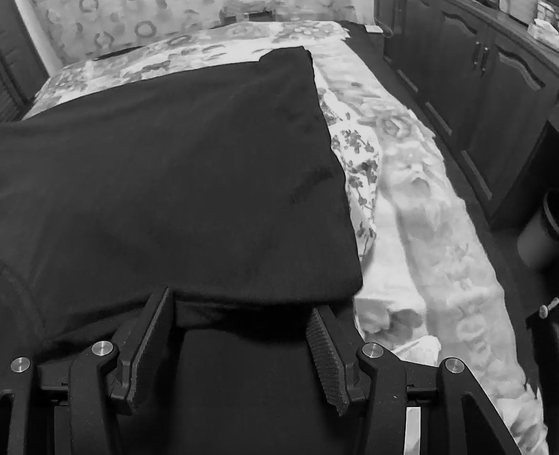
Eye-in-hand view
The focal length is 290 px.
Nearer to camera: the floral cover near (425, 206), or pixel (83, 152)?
Pixel (83, 152) is closest.
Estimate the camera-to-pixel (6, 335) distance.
Roughly 0.113 m.
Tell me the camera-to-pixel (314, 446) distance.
I'd estimate 0.082 m.
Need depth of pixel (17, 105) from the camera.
Estimated at 0.839 m.
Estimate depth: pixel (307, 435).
0.085 m, roughly.
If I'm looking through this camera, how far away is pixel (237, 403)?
Maybe 0.094 m.
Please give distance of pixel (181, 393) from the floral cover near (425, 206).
roughly 0.492 m
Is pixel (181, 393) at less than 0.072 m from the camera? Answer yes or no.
No
